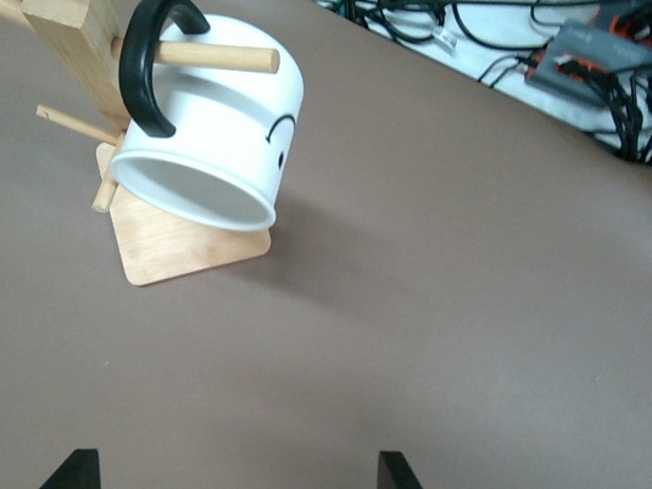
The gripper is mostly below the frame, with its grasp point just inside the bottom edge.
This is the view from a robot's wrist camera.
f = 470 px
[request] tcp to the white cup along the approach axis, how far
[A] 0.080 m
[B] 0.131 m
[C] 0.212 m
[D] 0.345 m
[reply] [A] 0.080 m
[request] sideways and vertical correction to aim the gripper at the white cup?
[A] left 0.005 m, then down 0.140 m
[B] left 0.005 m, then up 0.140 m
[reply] [B] left 0.005 m, then up 0.140 m
